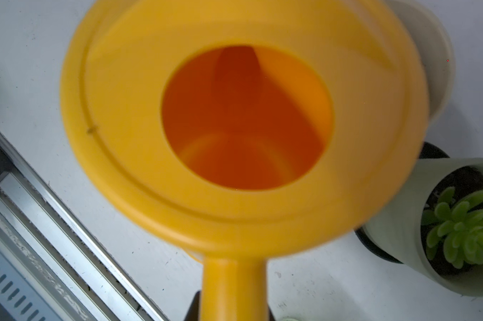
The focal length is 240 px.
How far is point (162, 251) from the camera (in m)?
0.285
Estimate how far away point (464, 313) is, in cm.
28.4
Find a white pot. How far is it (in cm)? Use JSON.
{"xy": [392, 229], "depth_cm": 21.2}
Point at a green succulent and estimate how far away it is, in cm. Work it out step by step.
Position in the image: (470, 233)
Edge pixels: (462, 266), (467, 195)
Span in pixels = sqrt((467 - 462)**2 + (266 - 195)**2) = 71 px
Real span ~ 5.6 cm
Depth = focal length * real span / span in pixels = 240 * 5.6 / 71 = 18.9 cm
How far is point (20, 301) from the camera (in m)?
0.286
